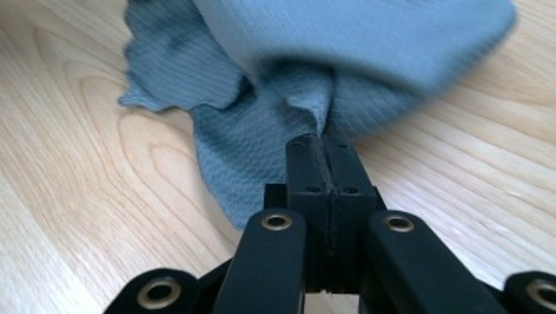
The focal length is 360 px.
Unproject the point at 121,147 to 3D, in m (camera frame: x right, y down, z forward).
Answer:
(-0.061, -0.004, 0.142)

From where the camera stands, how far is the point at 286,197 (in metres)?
0.083

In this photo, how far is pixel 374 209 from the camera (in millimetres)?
75

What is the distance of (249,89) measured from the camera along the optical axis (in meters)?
0.141

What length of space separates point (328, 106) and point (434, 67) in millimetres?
43

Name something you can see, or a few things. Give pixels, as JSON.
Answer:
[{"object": "cloth", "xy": [334, 29]}]

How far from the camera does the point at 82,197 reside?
0.434 feet

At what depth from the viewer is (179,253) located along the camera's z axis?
121 millimetres

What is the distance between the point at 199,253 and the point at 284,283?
0.072 meters

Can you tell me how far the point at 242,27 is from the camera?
11.3cm

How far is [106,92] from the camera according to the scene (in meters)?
0.156

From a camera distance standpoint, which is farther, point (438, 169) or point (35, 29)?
point (35, 29)

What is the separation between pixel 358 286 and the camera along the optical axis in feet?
0.253

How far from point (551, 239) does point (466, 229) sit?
0.091 ft

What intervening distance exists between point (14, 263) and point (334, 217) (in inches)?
4.39

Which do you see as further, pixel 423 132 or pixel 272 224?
pixel 423 132

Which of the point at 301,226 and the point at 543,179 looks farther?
the point at 543,179

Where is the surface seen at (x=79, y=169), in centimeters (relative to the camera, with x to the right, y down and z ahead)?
(-7.5, 0.5, 13.8)
